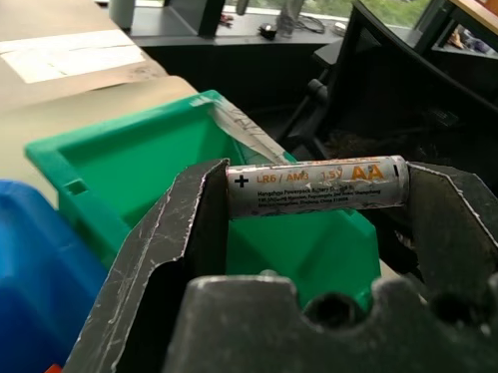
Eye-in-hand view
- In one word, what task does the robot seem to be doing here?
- Sorting
- Give me the longest visible dimension of the AA battery near (x=318, y=186). Answer in a sentence.
- Taking its longest dimension, the AA battery near (x=318, y=186) measures about 4.6 centimeters.
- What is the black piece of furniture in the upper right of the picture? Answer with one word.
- Chair
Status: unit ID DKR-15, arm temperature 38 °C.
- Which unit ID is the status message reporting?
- The reported unit ID is DKR-15.
- How wide does the hand have to open to take the AA battery near (x=318, y=186)? Answer in a sentence.
- To fit around the AA battery near (x=318, y=186), the fingers should spread 1.3 centimeters.
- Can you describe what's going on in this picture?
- A dark, scuffed gripper is holding a silvery AA battery with orange lettering between its two jaws. Behind it are a green plastic bin and part of a blue one, next to a light-coloured table. A black chair and a window are visible in the background.
